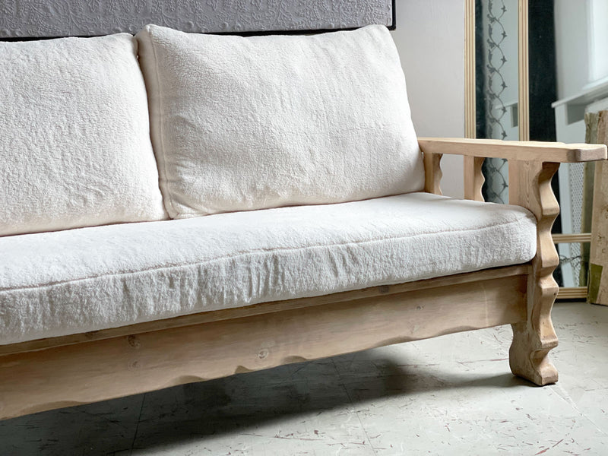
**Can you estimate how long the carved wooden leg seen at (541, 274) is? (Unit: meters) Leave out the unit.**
0.52

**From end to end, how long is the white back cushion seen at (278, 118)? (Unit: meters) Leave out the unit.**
0.66

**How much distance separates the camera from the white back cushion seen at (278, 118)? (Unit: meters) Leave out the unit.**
2.54

